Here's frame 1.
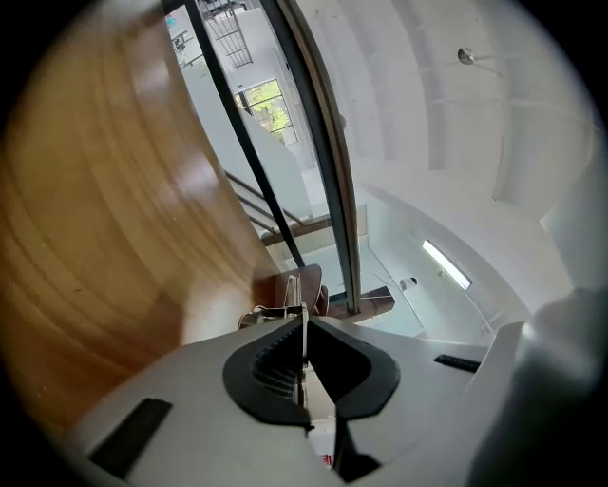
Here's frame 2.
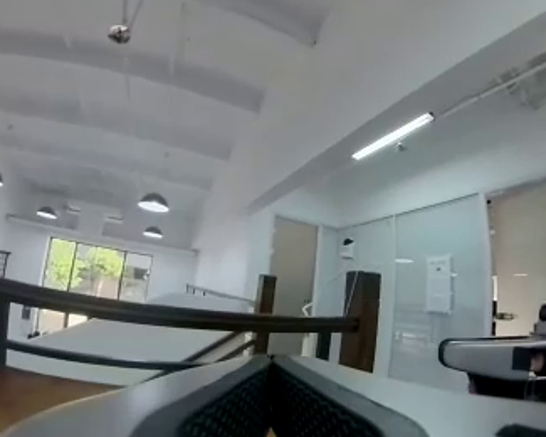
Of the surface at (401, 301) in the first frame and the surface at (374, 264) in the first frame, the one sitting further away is the surface at (374, 264) in the first frame.
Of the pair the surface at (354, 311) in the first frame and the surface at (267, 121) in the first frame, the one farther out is the surface at (267, 121) in the first frame.
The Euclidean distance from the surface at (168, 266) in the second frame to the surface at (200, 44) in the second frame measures 18.7 ft.
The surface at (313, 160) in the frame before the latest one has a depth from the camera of 21.1 ft.
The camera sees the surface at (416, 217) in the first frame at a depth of 5.0 ft.
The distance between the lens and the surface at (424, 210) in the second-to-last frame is 4.6 ft.
